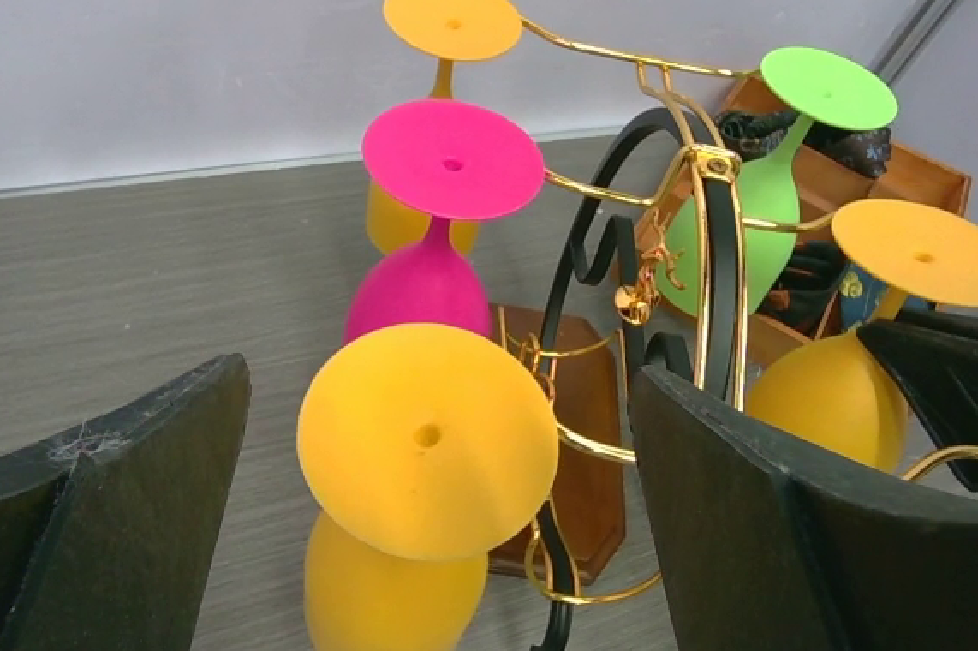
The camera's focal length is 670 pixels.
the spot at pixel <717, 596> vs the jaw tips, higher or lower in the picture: Lower
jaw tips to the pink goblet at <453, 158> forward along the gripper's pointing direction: 14.2 cm
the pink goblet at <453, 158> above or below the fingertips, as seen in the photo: Above
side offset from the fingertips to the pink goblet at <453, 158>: Right by 0.4 cm
